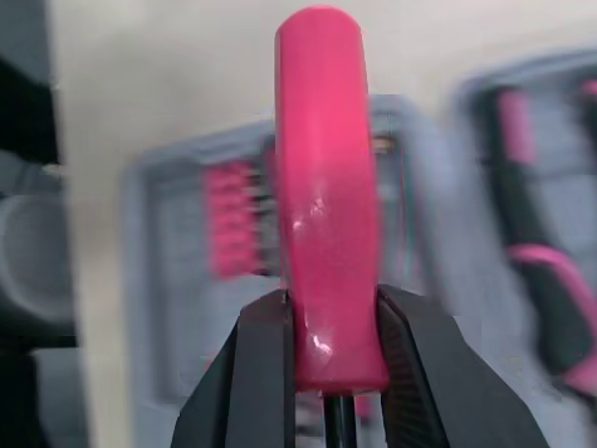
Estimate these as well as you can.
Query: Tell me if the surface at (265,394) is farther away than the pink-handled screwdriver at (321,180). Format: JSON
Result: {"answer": false}
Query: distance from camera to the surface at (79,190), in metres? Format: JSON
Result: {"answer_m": 0.217}
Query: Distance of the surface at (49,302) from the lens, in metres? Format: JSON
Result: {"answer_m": 0.293}
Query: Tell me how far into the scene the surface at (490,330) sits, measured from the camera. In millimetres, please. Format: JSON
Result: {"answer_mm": 161}
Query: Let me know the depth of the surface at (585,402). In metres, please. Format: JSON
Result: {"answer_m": 0.149}
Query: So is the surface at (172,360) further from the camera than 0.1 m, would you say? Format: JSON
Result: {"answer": true}
